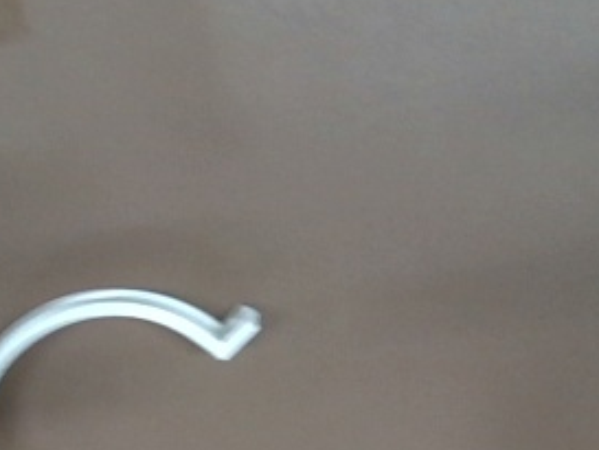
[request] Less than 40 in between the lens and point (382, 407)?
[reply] yes
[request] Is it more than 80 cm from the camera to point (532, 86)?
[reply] no
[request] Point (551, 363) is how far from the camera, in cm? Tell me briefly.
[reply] The camera sees point (551, 363) at a depth of 49 cm.
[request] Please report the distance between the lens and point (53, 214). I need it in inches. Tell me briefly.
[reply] The depth of point (53, 214) is 17 in.
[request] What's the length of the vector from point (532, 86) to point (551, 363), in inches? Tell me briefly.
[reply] The distance separating point (532, 86) and point (551, 363) is roughly 6 in.
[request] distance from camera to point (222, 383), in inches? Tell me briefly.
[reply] The distance between the lens and point (222, 383) is 18 in.
